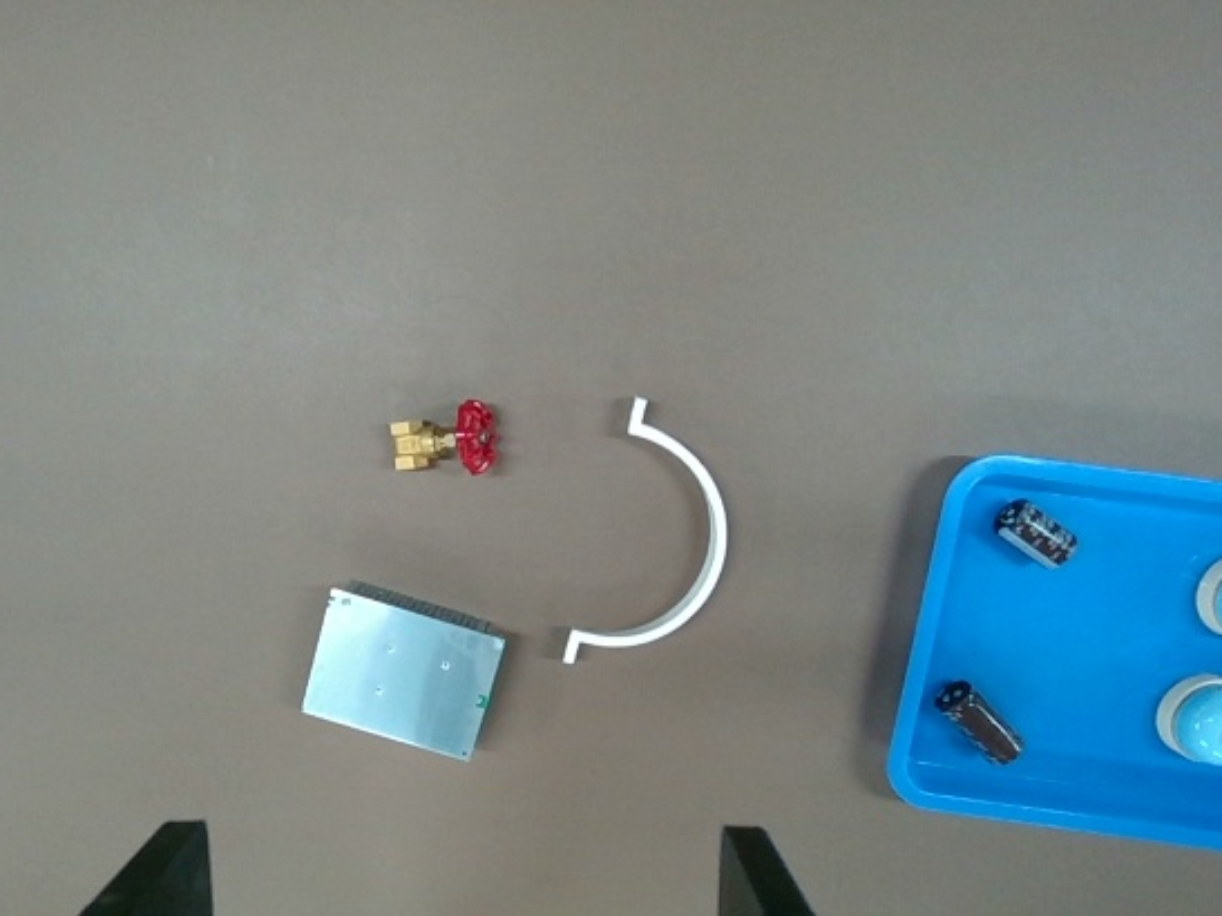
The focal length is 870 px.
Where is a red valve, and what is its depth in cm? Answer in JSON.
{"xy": [474, 414], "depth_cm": 59.4}
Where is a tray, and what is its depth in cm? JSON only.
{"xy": [1075, 649], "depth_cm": 63.6}
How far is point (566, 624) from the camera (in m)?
0.65
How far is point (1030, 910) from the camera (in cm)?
67.5
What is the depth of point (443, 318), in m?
0.62
